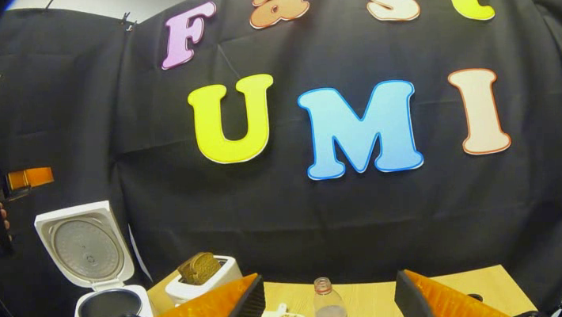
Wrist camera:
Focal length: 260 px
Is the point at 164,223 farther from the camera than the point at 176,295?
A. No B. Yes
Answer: B
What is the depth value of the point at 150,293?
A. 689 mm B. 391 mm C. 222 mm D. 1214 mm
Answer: A
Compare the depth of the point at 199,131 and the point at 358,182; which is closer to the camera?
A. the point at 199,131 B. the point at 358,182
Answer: B
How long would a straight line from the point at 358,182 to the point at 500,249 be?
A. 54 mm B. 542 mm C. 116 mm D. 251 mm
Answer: B
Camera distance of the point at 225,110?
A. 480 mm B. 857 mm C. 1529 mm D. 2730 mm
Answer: B
